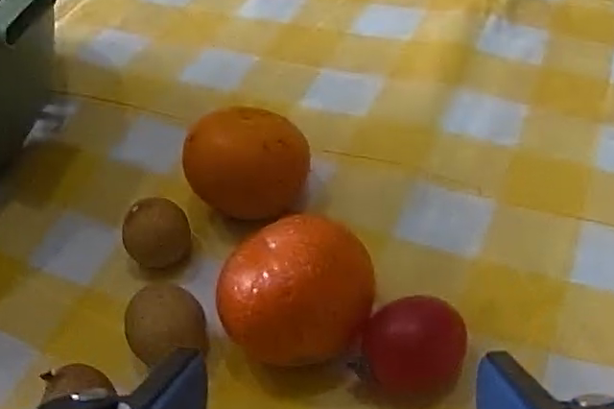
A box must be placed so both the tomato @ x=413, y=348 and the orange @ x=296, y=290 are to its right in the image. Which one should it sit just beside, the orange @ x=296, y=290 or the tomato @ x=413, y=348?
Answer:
The orange
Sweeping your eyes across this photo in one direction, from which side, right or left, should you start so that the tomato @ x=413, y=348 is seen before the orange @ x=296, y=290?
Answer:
Right
